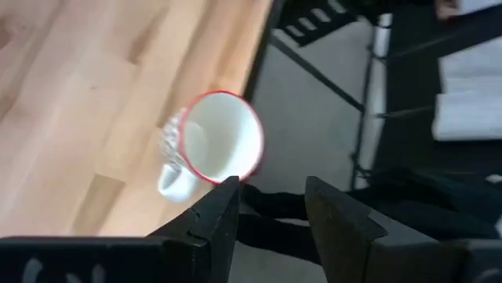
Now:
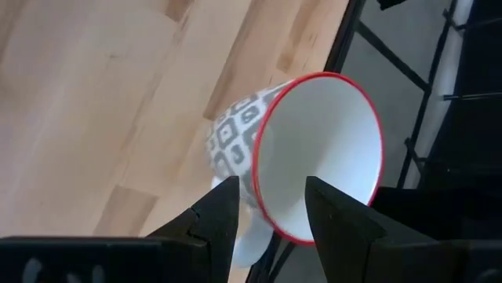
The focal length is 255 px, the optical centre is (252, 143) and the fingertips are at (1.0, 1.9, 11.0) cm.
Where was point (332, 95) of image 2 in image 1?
[226, 106]
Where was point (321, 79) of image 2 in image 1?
[216, 94]
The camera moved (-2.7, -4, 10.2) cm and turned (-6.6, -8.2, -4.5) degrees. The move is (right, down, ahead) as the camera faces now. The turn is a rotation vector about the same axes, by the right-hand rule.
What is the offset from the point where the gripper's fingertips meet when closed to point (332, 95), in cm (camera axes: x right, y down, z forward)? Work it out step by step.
In image 1: (226, 106)
Lens distortion: small
With the camera's turn undone = (226, 106) rotated by (6.6, 8.2, 4.5) degrees = (267, 75)
Parallax in x = 267 − 332 = -65 px
Pixels from centre = 267 − 252 = 15 px
Depth = (focal length × move right − pixels from centre × move ahead) / parallax = (255 × (-2.7) − 15 × 10.2) / (-65) = (-688.5 − 153) / (-65) = -841.5 / (-65) = 12.9 cm
Right of the camera = (x − centre x) × depth / focal length = (332 − 252) × 12.9 / 255 = 4.0 cm
Down from the camera = (y − centre y) × depth / focal length = (95 − 143) × 12.9 / 255 = -2.4 cm
Offset = (right, down, depth) − fingertips = (4.0, -2.4, 12.9) − (1.0, 1.9, 11.0) = (3.0, -4.3, 1.9) cm
Is that point where the fingertips would close? no
